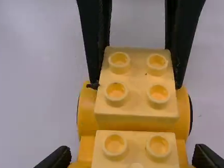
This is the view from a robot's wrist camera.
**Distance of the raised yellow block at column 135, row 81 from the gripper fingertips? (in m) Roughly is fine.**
About 0.04 m

